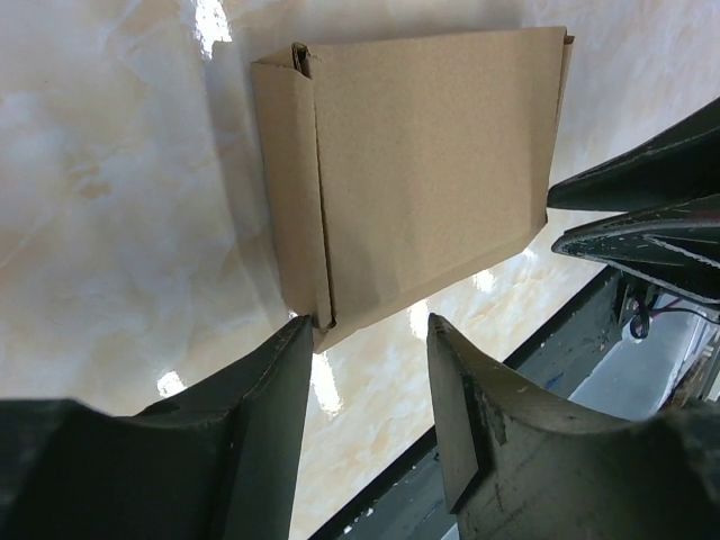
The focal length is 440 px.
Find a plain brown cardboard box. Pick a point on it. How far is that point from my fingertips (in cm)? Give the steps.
Where the fingertips would meet: pixel (368, 327), depth ≈ 14.9 cm
Plain brown cardboard box: pixel (408, 146), depth ≈ 14.0 cm
Ahead = object depth − fingertip depth = 14.0 − 14.9 = -0.9 cm
Right of the fingertips ≈ 1.3 cm
Down from the fingertips ≈ -5.9 cm
Straight-line distance = √(ahead² + right² + down²) = √((-0.9)² + 1.3² + (-5.9)²) = 6.1 cm
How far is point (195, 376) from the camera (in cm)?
15.3
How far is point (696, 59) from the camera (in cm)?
34.2
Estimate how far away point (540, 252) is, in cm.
29.2
